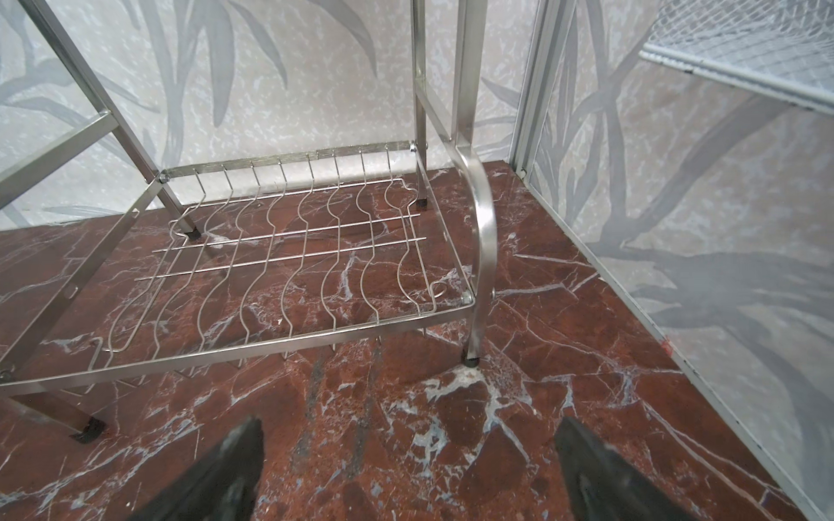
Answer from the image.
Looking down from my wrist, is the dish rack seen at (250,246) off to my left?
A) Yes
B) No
A) Yes
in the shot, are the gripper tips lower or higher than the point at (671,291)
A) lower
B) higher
A) lower
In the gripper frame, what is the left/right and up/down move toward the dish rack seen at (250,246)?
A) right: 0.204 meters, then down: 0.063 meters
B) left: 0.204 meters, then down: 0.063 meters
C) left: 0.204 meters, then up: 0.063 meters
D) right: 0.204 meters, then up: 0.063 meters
B) left: 0.204 meters, then down: 0.063 meters
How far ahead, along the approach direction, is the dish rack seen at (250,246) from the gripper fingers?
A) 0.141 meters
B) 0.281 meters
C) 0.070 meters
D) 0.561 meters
B) 0.281 meters
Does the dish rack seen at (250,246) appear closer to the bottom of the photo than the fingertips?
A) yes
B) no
B) no
